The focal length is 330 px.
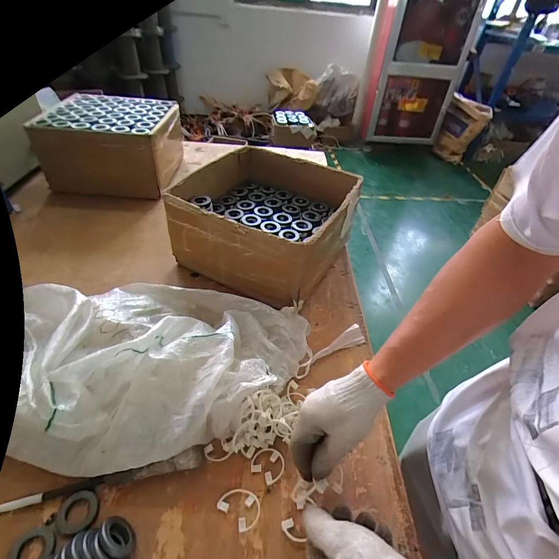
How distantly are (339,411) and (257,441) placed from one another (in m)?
0.148

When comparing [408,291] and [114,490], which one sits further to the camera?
[408,291]

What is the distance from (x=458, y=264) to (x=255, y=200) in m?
0.543

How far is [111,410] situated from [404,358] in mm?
387

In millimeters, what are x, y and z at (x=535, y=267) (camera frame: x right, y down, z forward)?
(262, -12, 337)

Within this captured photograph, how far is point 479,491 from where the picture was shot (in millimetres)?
343

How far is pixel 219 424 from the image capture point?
41.5 cm

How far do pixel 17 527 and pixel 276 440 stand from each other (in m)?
0.316

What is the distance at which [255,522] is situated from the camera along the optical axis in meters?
0.397

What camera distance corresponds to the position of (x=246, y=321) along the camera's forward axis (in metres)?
0.539

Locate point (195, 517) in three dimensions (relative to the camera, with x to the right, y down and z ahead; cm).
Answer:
(-10.2, 28.9, 40.0)

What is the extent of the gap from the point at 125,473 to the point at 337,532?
0.261 metres

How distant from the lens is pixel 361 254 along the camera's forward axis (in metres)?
2.122

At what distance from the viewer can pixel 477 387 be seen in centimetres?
40.5

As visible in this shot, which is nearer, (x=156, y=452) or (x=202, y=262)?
(x=156, y=452)

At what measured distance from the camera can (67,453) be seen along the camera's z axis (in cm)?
41.9

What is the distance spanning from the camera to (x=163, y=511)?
1.318 feet

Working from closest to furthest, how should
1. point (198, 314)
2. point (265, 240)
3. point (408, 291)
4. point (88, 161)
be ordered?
point (265, 240)
point (198, 314)
point (88, 161)
point (408, 291)

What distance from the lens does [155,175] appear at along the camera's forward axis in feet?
3.013

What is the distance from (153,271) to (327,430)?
51.5cm

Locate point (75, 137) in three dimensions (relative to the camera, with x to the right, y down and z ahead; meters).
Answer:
(-0.506, -0.353, 0.818)

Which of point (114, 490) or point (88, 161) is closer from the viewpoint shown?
point (114, 490)

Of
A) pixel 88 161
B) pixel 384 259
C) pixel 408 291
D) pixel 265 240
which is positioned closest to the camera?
pixel 265 240
